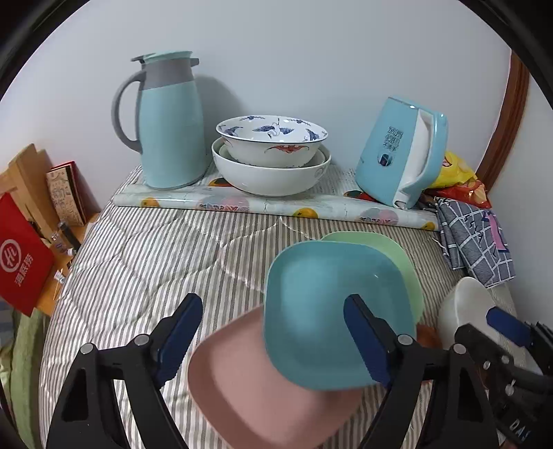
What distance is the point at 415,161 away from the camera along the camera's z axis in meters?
0.268

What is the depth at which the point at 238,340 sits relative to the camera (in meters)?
0.189

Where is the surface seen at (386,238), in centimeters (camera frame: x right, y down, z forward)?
(16.0, -0.3, 27.0)

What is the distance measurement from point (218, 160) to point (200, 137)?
9.2 cm

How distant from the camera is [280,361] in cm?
14.5

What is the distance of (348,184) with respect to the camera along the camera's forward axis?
1.320 ft

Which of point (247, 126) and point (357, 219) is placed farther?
point (247, 126)

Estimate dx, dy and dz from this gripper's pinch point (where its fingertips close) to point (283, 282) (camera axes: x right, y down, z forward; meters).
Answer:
(0.010, 0.005, 0.071)

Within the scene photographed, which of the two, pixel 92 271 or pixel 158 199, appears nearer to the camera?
pixel 92 271

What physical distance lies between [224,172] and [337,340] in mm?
256

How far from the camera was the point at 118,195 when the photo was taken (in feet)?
0.977

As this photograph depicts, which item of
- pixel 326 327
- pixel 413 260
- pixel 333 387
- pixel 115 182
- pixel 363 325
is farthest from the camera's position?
pixel 115 182

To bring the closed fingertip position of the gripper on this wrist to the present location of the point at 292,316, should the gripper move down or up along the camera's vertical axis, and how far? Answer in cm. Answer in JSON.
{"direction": "down", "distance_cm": 3.6}

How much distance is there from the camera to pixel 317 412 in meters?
0.149

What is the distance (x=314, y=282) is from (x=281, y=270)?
0.037 metres

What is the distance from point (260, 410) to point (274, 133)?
0.434 m

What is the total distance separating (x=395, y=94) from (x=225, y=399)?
1.914 ft

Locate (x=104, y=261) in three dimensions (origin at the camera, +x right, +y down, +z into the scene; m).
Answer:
(-0.245, 0.031, 0.235)

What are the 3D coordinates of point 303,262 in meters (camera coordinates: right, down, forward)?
(0.031, 0.023, 0.212)

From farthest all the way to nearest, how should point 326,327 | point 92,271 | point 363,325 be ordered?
point 92,271 > point 326,327 > point 363,325

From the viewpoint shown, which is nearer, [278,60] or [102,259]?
[102,259]

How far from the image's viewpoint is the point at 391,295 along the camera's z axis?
0.616ft

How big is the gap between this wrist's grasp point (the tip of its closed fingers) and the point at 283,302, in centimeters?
6.8

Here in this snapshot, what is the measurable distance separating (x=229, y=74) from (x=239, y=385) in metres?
0.481

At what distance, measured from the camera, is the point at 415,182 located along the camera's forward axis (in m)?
0.266

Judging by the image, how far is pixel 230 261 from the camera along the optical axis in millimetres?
260

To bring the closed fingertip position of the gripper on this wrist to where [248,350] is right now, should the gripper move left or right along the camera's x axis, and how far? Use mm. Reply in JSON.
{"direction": "left", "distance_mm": 24}
